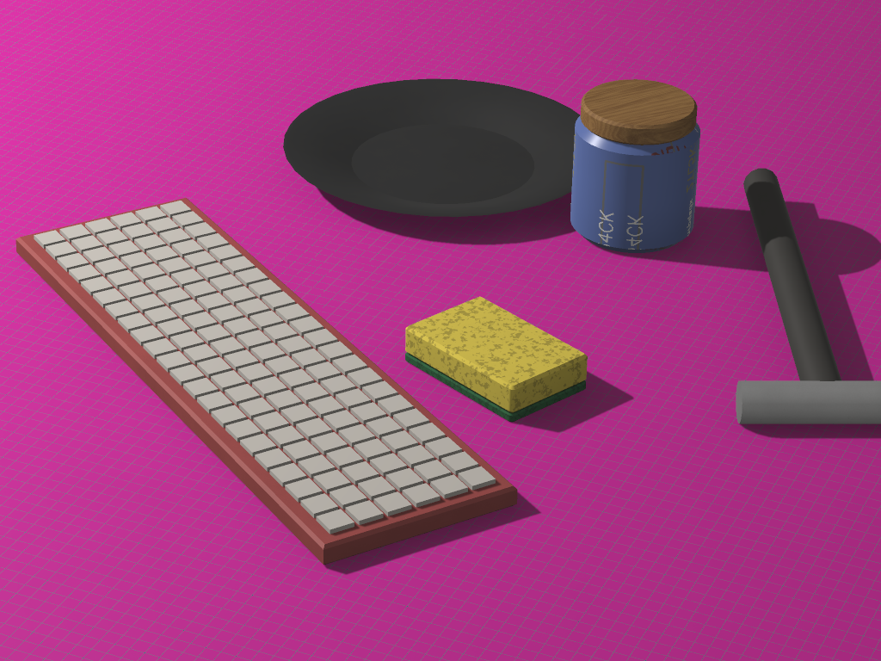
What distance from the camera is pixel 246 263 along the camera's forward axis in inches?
72.28

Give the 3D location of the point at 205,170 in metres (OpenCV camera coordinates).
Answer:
(-0.171, -0.116, 1.997)

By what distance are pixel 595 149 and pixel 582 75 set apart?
0.998 ft

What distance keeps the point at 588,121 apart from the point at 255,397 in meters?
0.338

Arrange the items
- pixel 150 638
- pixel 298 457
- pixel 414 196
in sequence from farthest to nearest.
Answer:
pixel 414 196 > pixel 298 457 > pixel 150 638

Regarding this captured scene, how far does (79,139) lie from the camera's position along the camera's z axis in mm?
2038

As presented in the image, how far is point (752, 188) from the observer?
6.380 feet

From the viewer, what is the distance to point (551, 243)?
1.909 meters

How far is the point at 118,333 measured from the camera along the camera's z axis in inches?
69.12

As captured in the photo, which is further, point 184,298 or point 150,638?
point 184,298

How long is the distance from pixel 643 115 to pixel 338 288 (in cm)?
23.8

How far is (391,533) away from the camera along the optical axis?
1570 millimetres

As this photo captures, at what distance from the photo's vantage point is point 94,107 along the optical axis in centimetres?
208.9

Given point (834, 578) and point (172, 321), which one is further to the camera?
point (172, 321)

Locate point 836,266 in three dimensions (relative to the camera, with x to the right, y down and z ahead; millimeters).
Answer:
(273, -44, 1888)

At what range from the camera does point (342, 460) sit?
162.2cm

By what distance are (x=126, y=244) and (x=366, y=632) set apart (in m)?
0.455
